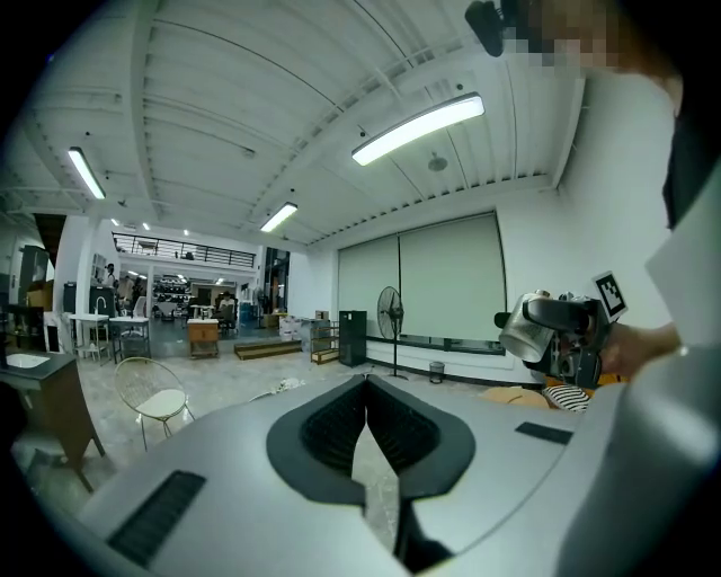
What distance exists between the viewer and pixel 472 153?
1.504 m

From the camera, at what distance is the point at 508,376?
180.6 centimetres

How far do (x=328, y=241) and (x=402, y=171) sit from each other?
2708 mm

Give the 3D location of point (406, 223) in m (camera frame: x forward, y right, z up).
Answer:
(2.954, 0.791, 1.219)

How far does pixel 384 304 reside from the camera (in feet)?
8.820

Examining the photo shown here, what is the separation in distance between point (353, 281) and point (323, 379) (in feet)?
7.490

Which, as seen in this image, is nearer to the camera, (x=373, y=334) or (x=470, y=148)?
(x=470, y=148)

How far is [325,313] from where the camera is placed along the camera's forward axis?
4.241 metres

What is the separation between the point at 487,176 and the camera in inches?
72.19

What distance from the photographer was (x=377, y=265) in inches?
142.51

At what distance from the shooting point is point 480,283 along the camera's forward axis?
93.04 inches

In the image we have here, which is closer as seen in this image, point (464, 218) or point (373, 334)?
point (464, 218)

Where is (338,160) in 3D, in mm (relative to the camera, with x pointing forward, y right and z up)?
(1794, -300, 1598)

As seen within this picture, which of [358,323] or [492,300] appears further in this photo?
[358,323]

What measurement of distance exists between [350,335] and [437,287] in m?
1.777

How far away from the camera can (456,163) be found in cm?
172.3

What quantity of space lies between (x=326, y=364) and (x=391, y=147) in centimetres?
346.9

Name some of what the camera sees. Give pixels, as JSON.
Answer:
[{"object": "held jar", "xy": [527, 327]}]
